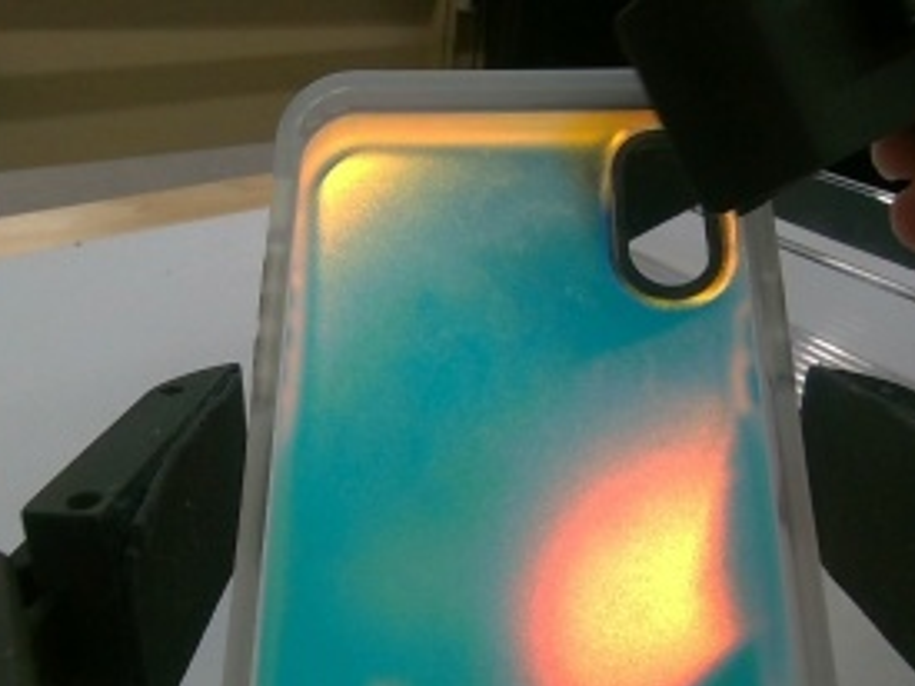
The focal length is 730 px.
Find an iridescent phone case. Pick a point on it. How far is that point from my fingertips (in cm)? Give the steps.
Where the fingertips would meet: pixel (510, 412), depth: about 11.2 cm
Iridescent phone case: pixel (527, 607), depth: about 8.2 cm
Ahead = object depth - fingertip depth = 8.2 - 11.2 = -3.0 cm
Right of the fingertips: about -0.1 cm
Down from the fingertips: about 2.2 cm
Total distance = sqrt(ahead^2 + right^2 + down^2) = sqrt((-3.0)^2 + (-0.1)^2 + 2.2^2) = 3.7 cm
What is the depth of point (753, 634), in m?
0.081
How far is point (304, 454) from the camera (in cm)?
8.8
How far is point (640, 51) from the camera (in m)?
0.069
